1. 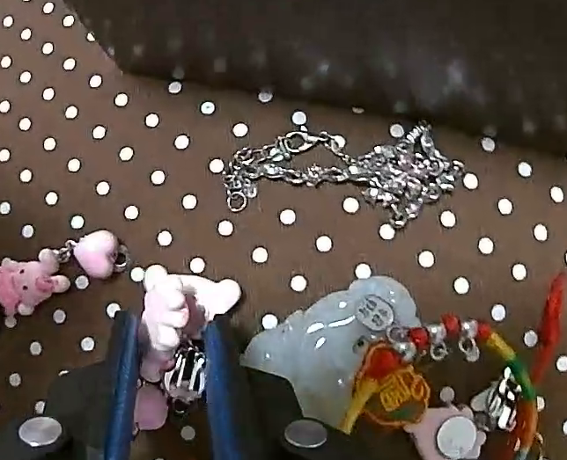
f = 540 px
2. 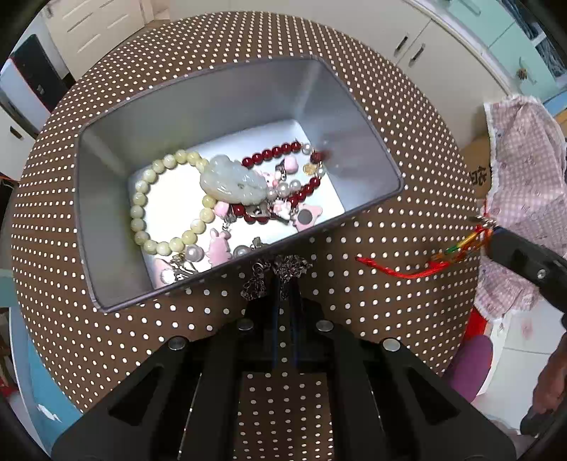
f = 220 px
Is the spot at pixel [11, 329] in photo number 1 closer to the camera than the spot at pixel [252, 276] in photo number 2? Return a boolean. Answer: true
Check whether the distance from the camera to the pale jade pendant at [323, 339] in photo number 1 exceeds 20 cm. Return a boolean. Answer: false
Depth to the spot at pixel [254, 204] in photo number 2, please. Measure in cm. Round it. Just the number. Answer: 16
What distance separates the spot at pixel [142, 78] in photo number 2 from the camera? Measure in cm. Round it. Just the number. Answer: 17
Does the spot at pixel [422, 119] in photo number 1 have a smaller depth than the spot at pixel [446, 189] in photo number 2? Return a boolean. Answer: true
